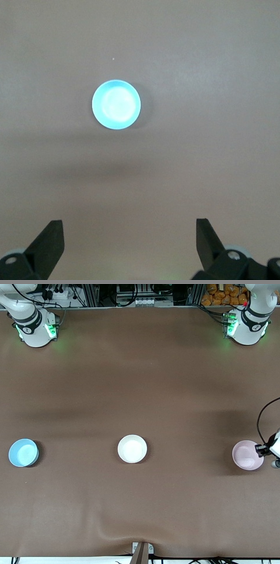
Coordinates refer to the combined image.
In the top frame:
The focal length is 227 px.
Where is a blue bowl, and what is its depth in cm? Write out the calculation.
Pixel: (115, 104)
Endpoints: (116, 79), (116, 129)
Size in pixels = 129 − 79 = 50 px
Actual size ≈ 12.4 cm
Distance = focal length × actual size / size in pixels = 227 × 12.4 / 50 = 56.3 cm
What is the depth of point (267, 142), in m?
0.60
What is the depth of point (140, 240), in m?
0.66
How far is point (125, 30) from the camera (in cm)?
56.6
